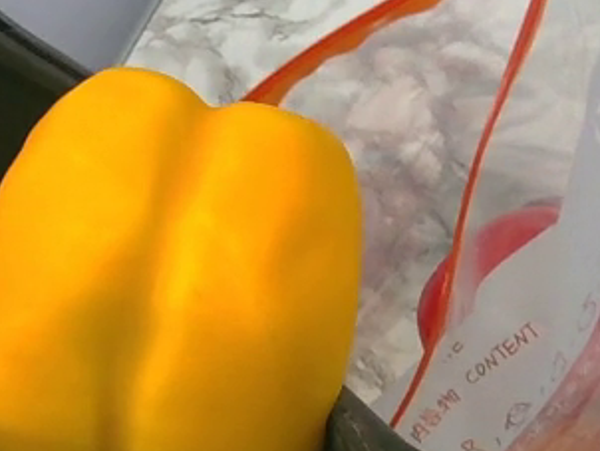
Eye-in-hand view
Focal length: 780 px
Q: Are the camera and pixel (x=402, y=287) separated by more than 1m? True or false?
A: False.
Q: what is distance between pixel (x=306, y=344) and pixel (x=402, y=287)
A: 0.338m.
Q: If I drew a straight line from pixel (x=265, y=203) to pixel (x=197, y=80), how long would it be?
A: 0.512m.
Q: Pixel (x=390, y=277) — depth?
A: 0.455m.
